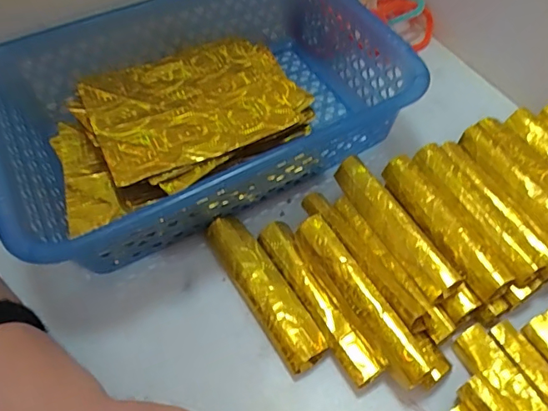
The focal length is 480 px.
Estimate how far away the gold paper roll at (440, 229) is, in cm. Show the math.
Endpoints: (391, 160), (502, 293)
Actual size ~ 13.3 cm
Size in the image = sqrt((502 - 391)**2 + (293 - 160)**2) = 173 px
Depth = focal length * actual size / size in the image = 480 * 13.3 / 173 = 36.9 cm
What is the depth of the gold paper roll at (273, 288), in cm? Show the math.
Endpoints: (218, 218), (312, 366)
Actual size ~ 13.0 cm
Size in the image = sqrt((312 - 218)**2 + (366 - 218)**2) = 175 px
Depth = focal length * actual size / size in the image = 480 * 13.0 / 175 = 35.7 cm
